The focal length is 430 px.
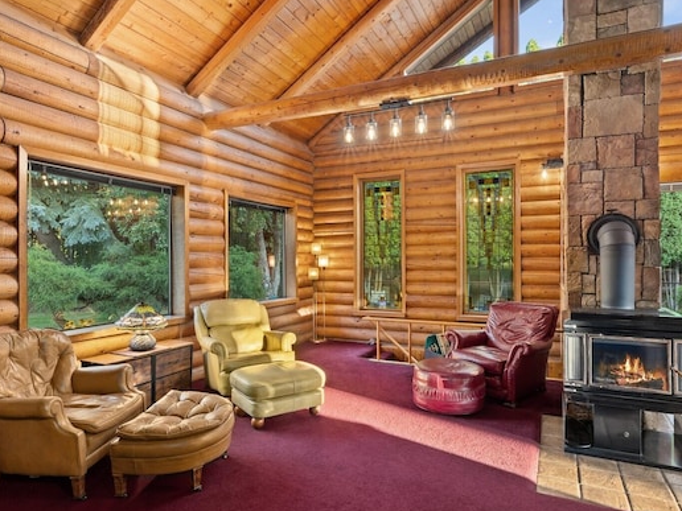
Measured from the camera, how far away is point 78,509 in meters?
2.64

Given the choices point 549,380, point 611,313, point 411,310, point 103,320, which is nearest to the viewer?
point 611,313

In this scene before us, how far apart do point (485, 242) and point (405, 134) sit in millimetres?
2310

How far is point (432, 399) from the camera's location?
4346 mm

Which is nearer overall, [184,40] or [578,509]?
[578,509]

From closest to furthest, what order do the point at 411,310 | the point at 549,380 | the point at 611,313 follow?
the point at 611,313
the point at 549,380
the point at 411,310

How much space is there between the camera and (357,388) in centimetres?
519

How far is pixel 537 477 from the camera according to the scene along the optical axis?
3074 mm

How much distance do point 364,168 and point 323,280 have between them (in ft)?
7.28

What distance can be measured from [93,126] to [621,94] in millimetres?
5222

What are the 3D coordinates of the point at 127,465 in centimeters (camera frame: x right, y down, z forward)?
(-139, 137, 275)

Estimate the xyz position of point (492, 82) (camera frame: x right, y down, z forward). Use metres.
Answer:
(1.47, -1.68, 4.20)

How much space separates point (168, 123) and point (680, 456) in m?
5.98

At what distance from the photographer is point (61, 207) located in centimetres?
427

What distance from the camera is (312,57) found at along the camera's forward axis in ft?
20.7

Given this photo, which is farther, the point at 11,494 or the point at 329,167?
the point at 329,167

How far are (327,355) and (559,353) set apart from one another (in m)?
3.47

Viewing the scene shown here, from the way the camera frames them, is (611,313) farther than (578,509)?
Yes

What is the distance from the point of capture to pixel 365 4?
19.2 ft

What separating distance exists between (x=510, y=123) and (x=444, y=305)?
3.05 metres

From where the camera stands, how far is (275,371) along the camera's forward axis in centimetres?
415

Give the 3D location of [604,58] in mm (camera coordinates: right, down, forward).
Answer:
(2247, -1678, 3688)

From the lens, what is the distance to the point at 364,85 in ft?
15.3
